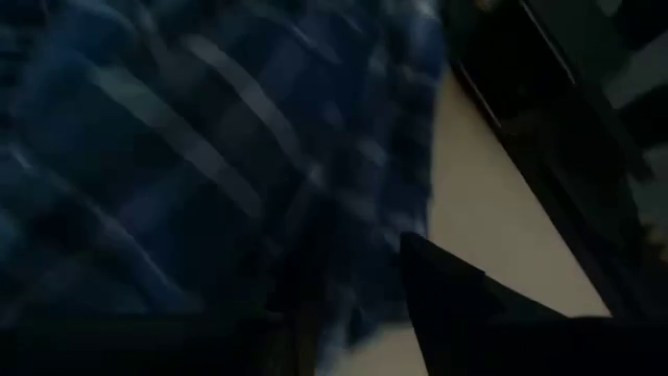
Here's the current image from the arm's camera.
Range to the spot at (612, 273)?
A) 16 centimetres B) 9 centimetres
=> A) 16 centimetres
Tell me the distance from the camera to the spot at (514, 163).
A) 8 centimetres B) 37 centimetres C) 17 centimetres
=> C) 17 centimetres
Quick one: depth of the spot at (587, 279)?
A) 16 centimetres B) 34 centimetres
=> A) 16 centimetres
